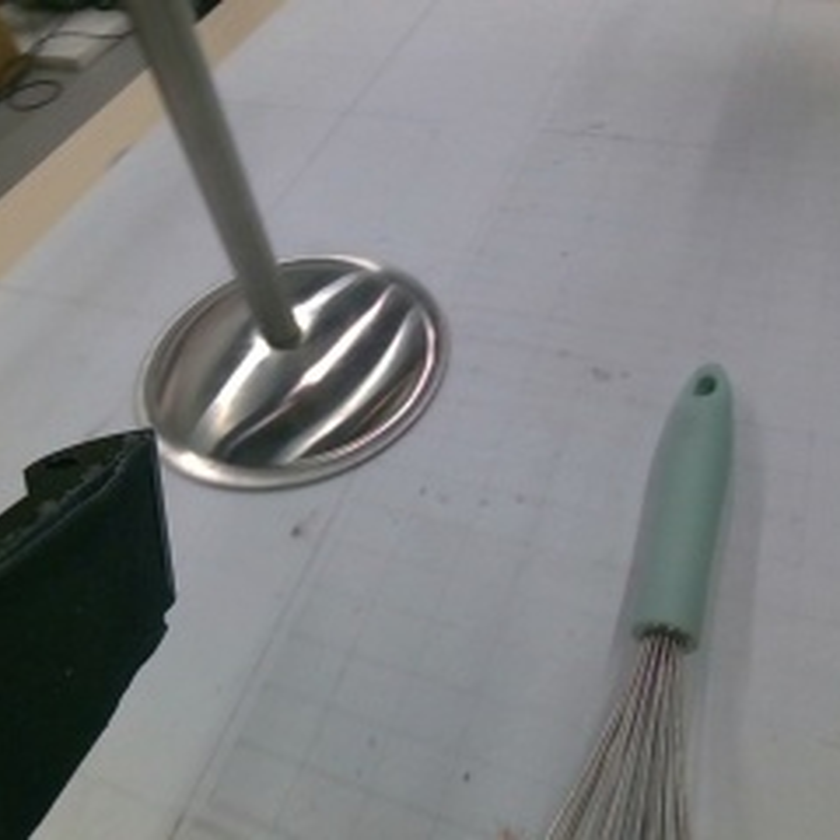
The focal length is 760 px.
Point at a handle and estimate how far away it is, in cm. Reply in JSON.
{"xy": [687, 463], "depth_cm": 27.8}
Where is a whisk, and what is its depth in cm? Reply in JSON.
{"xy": [628, 799], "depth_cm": 23.0}
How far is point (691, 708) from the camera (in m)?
0.245
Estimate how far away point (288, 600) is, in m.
0.284
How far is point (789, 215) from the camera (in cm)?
39.2
